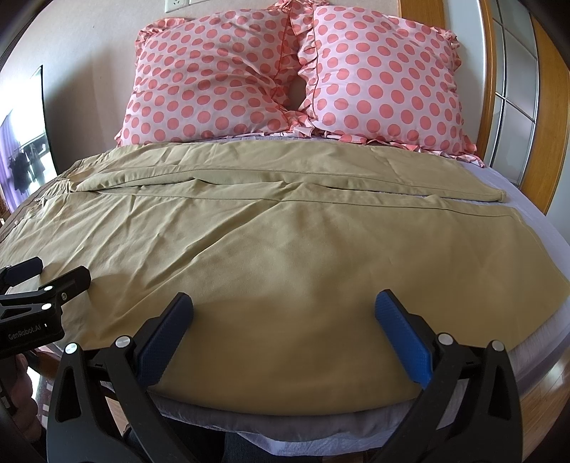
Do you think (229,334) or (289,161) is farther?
(289,161)

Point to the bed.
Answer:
(539,223)

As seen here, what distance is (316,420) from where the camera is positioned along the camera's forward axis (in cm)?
7.1

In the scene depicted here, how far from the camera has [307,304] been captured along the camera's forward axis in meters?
0.12

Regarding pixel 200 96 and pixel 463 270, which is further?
pixel 200 96

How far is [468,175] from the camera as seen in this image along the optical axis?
28.8 cm

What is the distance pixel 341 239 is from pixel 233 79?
0.46 metres

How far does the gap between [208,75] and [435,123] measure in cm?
50.9

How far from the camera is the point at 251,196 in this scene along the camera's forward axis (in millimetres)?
206

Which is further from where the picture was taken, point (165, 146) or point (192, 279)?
point (165, 146)

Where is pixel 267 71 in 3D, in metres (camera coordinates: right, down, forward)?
(-0.042, -0.389, 0.427)

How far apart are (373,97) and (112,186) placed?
0.47 metres

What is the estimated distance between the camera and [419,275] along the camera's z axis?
13.0 centimetres

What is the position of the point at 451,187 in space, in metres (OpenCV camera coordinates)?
(0.235, -0.063, 0.238)

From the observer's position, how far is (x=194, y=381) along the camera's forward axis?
0.262 feet

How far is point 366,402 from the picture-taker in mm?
72

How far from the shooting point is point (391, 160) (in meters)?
0.29

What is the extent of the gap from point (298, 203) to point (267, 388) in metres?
0.15
